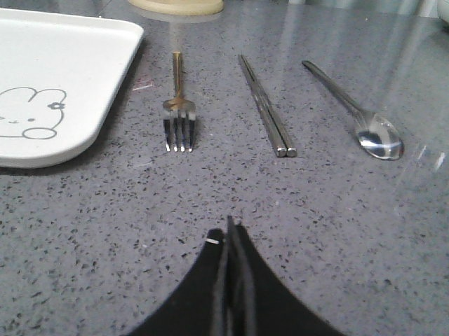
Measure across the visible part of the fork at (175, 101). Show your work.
Physical size ≈ 1.8 cm
Opposite edges: (165, 101), (190, 101)
Apparent size = 190 − 165 = 25 px
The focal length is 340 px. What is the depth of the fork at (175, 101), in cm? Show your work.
Distance = focal length × physical size ÷ apparent size = 340 × 1.8 ÷ 25 = 24.5 cm
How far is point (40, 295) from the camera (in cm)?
14.2
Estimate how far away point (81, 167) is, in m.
0.207
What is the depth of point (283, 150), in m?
0.236
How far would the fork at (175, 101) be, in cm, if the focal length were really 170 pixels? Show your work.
Distance = focal length × physical size ÷ apparent size = 170 × 1.8 ÷ 25 = 12.2 cm
